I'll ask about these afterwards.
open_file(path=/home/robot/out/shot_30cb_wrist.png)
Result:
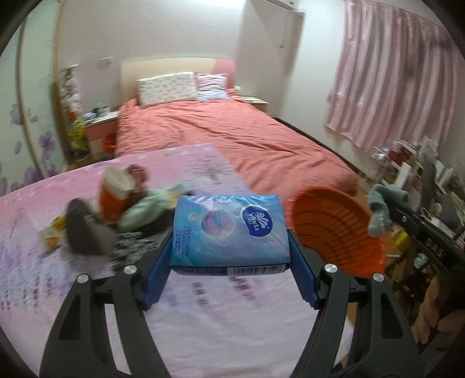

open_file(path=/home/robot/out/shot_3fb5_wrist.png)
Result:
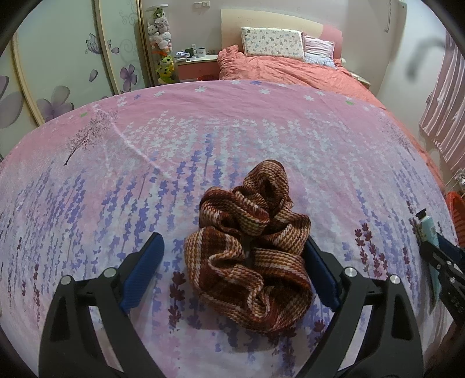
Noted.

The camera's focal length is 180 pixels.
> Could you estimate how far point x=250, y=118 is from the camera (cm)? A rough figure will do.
Estimated at 21 cm.
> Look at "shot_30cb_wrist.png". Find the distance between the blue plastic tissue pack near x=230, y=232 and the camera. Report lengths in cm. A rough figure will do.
The depth is 11 cm.
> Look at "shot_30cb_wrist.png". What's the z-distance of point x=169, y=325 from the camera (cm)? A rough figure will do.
It's roughly 16 cm from the lens.
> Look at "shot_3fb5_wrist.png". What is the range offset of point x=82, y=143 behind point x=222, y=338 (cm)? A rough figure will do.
By about 11 cm.
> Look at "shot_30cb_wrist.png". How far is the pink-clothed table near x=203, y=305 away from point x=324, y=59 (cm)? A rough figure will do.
Looks like 290 cm.
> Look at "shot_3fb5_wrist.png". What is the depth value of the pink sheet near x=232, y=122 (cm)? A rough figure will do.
Roughly 20 cm.
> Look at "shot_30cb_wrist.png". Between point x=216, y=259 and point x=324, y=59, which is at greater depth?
Point x=324, y=59 is more distant.
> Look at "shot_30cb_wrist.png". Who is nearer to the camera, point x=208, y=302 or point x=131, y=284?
Point x=131, y=284, by the look of it.
